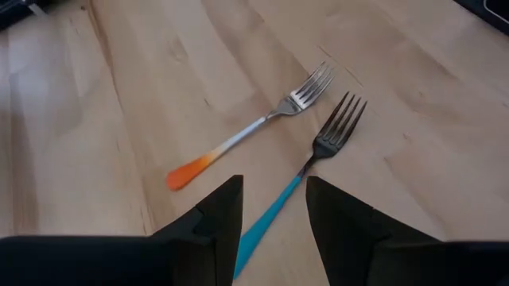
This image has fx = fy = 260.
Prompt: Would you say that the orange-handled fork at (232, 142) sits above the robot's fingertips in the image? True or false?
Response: True.

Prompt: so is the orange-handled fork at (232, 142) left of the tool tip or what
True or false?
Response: True.

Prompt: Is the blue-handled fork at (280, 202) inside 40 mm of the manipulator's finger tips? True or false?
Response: False.

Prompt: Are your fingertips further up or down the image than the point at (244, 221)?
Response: Up.

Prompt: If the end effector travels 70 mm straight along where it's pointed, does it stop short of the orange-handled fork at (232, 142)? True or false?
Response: True.

